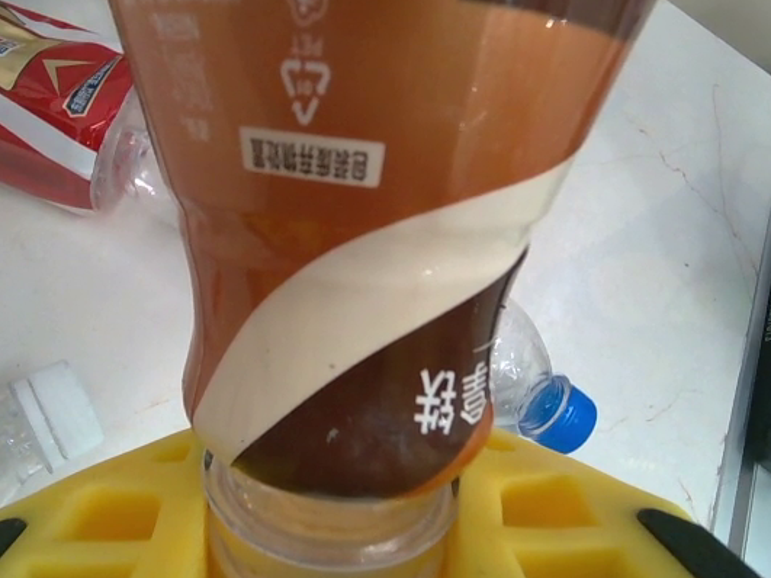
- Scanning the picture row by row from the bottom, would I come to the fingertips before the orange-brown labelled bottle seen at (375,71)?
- Yes.
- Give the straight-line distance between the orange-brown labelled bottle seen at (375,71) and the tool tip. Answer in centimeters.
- Something like 6.9 centimeters.
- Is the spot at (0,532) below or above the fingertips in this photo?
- The spot at (0,532) appears below the fingertips in the photo.
